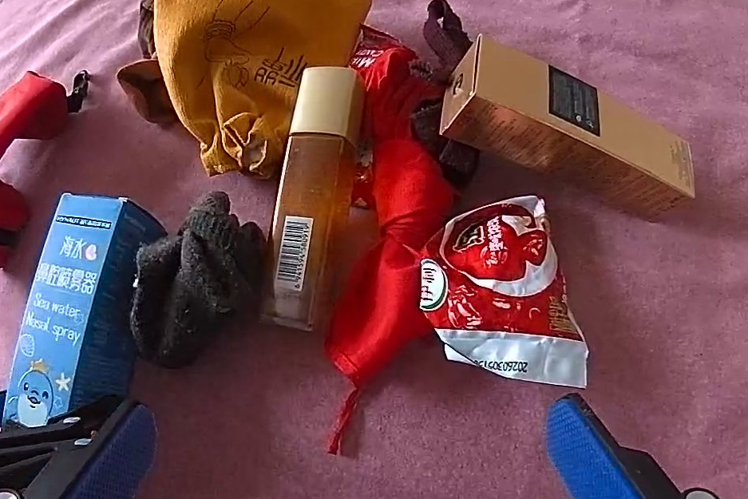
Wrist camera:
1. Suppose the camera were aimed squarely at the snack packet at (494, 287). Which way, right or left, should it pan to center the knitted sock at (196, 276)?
left
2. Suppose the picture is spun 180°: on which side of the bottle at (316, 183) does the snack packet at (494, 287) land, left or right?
left
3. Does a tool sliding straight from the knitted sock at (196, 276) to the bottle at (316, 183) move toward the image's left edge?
no
